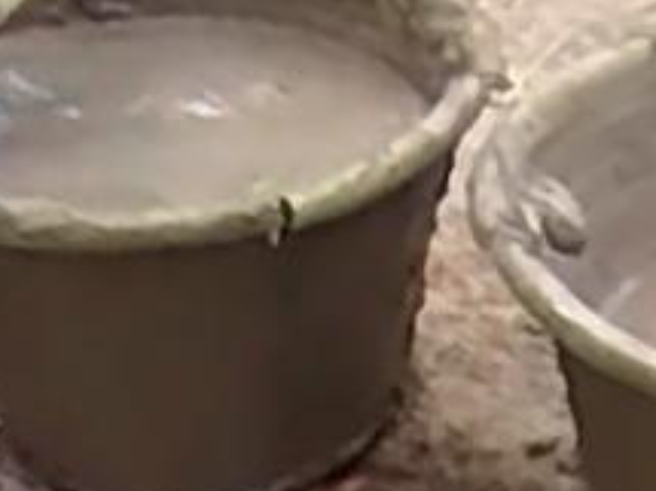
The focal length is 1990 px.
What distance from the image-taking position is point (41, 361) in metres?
0.976

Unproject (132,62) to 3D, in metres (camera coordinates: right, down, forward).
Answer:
(-0.100, -0.095, 1.046)

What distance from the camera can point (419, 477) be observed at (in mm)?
994

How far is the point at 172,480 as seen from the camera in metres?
0.987

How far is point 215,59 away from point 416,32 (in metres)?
0.128

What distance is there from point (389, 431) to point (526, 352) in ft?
0.333

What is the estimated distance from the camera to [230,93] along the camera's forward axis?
1.022 m

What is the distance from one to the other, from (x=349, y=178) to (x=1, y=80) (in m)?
0.264

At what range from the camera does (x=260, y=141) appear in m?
1.003

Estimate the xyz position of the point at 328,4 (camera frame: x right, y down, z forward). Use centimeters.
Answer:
(0.0, -12.4, 102.8)

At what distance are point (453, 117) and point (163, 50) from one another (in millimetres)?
224

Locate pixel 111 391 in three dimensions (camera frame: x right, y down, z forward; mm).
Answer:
(-104, 71, 976)

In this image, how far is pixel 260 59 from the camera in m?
1.035

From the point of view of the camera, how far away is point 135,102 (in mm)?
1025

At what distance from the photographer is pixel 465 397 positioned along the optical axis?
3.464 ft

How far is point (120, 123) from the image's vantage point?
3.342 ft
